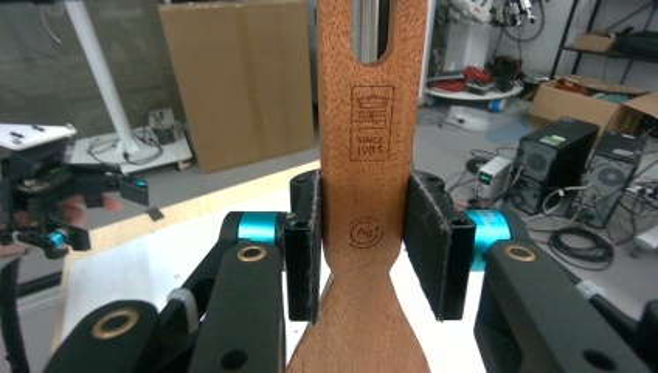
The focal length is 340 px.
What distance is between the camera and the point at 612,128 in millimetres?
2032

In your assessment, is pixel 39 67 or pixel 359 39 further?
pixel 39 67

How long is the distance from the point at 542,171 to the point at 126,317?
1743 mm

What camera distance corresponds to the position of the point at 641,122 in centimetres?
210.3

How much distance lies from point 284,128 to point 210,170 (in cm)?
52.0

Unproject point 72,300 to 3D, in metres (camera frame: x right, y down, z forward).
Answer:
(-0.364, 0.163, 0.475)

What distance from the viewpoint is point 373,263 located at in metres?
0.099

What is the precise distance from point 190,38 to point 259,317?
6.207 ft

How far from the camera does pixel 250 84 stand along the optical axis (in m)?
1.892

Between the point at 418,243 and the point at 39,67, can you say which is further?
the point at 39,67

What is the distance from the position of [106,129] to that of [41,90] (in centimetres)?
41.2

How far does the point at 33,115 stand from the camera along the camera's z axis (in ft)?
7.112

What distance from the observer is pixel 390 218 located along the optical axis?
9.5cm

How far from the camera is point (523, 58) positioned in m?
3.067

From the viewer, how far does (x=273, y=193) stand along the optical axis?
68.8 centimetres

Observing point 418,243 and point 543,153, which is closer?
point 418,243

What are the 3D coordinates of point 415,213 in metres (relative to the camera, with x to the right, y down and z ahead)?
(0.023, 0.008, 0.092)

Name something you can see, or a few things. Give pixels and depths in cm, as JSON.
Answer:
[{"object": "spatula", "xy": [371, 193], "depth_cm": 9.2}]
